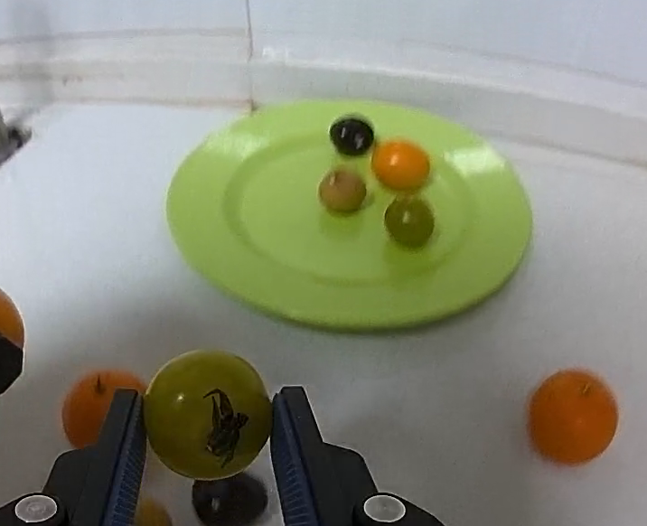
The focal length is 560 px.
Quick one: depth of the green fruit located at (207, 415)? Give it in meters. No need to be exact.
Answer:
Its depth is about 0.11 m.
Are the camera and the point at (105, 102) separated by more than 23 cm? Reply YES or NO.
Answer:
YES
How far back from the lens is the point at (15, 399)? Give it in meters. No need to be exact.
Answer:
Roughly 0.23 m from the viewpoint.
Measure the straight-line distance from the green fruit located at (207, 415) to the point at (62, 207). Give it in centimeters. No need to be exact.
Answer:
About 29 cm, straight-line.
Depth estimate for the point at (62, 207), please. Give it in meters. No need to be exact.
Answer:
Somewhere near 0.34 m.
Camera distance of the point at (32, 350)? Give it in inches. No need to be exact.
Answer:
Roughly 10 in from the viewpoint.
